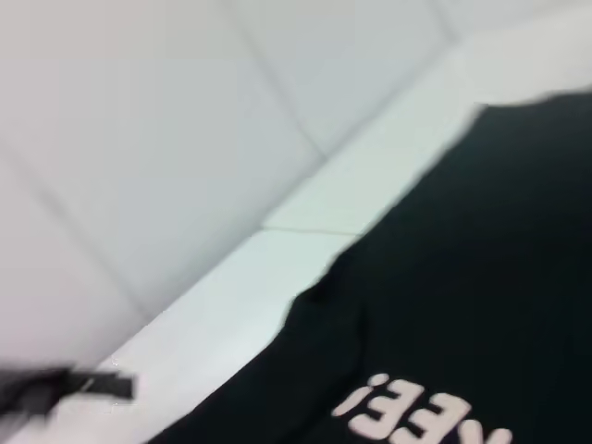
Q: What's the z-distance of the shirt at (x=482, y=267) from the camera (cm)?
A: 49.4 cm
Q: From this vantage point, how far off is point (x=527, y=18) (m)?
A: 0.980 m
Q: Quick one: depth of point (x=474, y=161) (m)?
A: 0.665 m
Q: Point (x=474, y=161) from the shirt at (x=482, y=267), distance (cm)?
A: 21.0 cm
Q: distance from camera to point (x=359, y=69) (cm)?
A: 103.5 cm
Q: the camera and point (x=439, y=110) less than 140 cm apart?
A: yep
